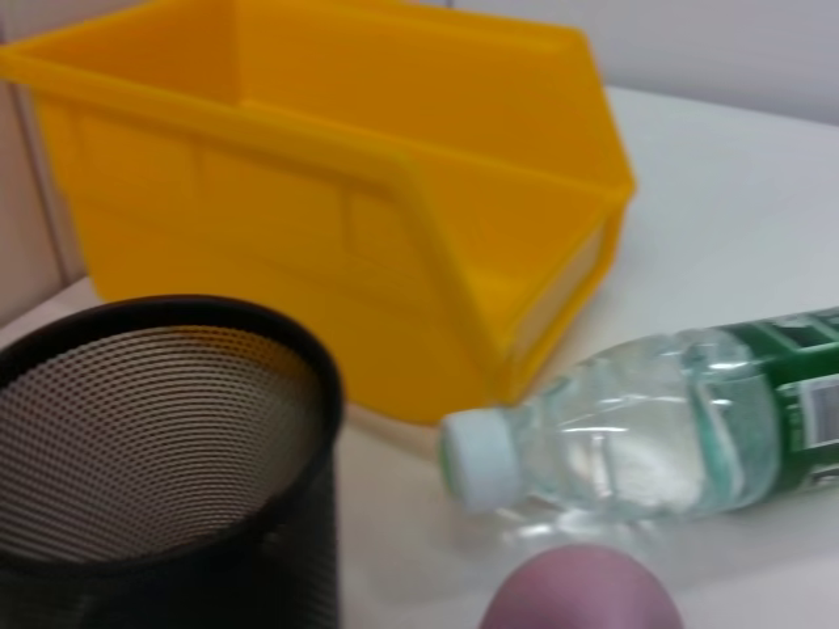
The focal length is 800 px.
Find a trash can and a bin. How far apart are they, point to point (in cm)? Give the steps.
Trash can: pixel (171, 425), depth ≈ 20.9 cm
Bin: pixel (400, 176), depth ≈ 23.1 cm
Difference across the image ≈ 9.1 cm
Depth difference = 23.1 − 20.9 = 2.2 cm
Straight-line distance = √(difference across the image² + depth difference²) = √(9.1² + 2.2²) = 9.4 cm
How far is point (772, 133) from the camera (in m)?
0.539
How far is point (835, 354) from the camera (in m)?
0.255
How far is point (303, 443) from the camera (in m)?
0.194
